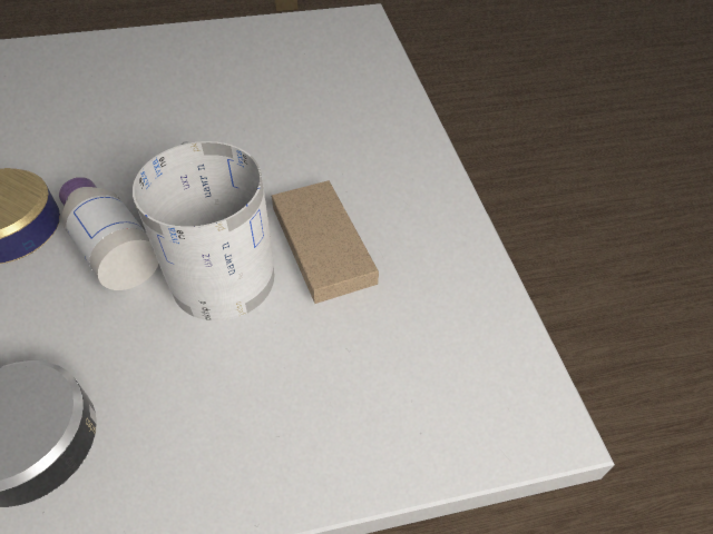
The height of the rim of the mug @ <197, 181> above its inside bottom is 9.8 centimetres.
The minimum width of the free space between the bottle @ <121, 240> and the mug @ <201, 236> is 0.6 centimetres.
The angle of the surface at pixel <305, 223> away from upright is 90°.
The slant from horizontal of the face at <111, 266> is 90°.
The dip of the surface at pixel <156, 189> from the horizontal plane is 90°.
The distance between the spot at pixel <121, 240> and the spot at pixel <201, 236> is 9.5 centimetres.
